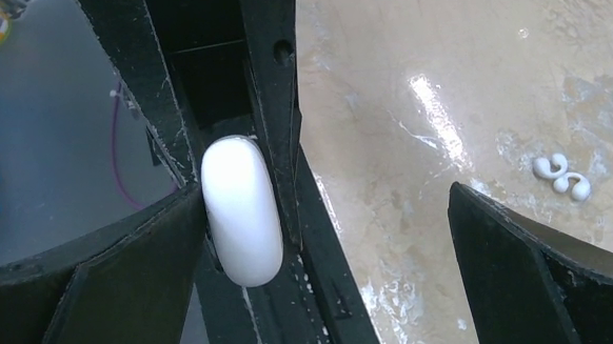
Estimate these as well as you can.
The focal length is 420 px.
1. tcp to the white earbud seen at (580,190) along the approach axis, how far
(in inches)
4.2
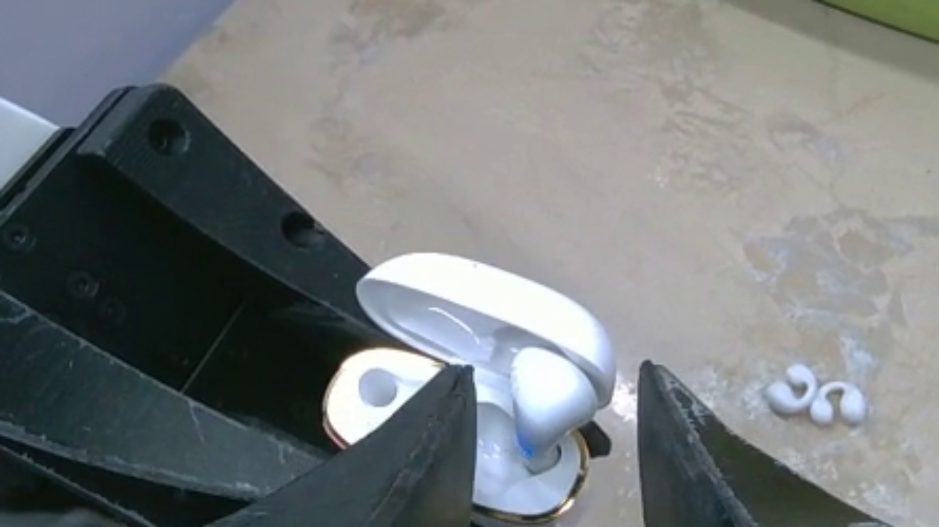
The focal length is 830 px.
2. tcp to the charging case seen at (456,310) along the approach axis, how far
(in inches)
0.4
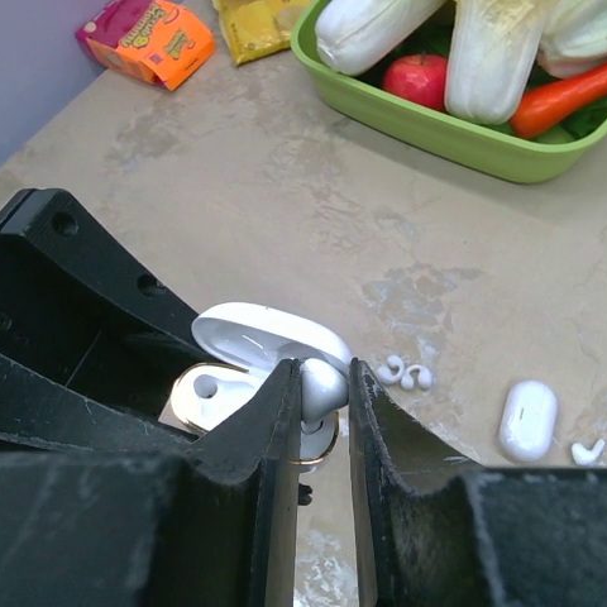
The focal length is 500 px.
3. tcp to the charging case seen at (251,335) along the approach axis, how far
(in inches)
0.3
